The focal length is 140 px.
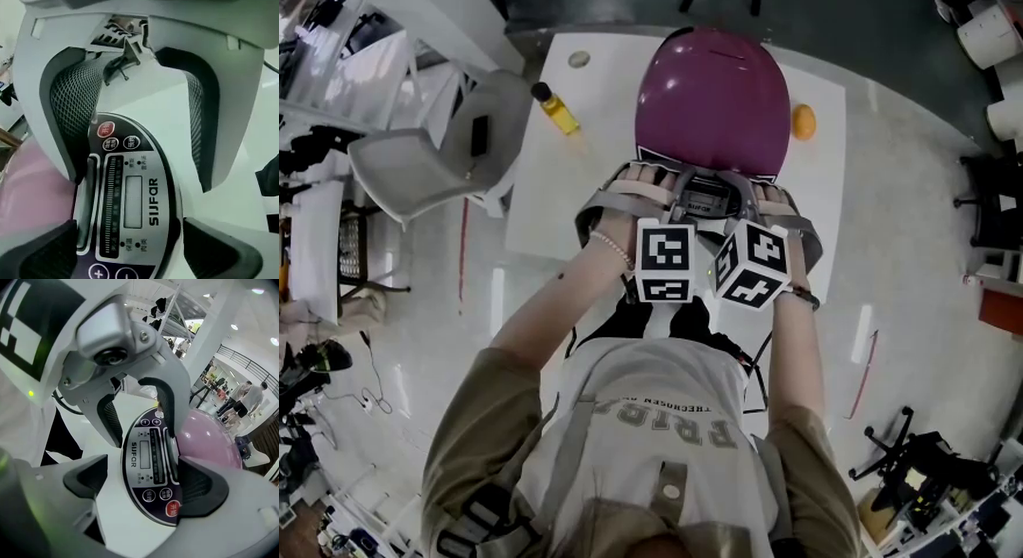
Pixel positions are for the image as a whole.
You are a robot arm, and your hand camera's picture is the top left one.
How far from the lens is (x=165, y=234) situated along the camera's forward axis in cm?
8.7

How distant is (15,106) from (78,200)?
4.201 metres

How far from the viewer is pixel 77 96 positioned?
0.345 feet

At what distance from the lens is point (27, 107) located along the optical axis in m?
0.080

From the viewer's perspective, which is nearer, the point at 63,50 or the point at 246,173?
the point at 63,50

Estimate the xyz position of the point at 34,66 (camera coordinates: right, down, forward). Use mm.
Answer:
(-58, -43, 65)

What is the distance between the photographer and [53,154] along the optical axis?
0.322 ft

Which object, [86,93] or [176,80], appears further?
[176,80]

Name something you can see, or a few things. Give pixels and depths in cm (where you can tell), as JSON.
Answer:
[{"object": "pink lid", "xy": [35, 195]}, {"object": "panel", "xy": [126, 195], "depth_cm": 10.5}]

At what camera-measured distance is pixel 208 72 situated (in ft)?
0.220

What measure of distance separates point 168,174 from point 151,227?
0.139 ft

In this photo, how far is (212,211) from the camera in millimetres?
241

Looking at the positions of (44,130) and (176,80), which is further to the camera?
(176,80)

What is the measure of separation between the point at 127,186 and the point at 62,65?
0.312 ft

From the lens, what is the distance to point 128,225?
3.65 inches

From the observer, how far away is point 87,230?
0.092m

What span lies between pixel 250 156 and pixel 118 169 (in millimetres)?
290

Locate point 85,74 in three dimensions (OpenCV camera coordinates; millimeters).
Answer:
(-43, -53, 106)
